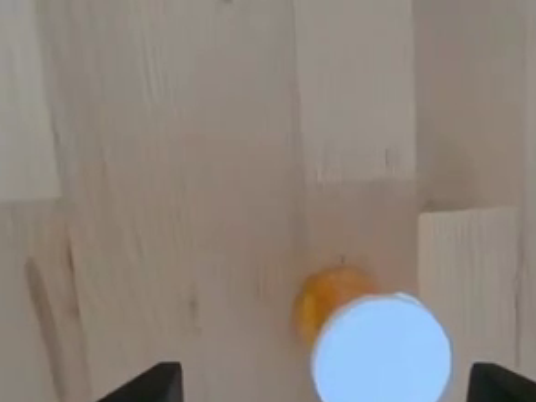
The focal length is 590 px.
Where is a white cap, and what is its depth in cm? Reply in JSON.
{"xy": [380, 366], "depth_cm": 18.5}
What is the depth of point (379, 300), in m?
0.182
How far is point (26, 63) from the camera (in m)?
0.217
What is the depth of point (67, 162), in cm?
22.6
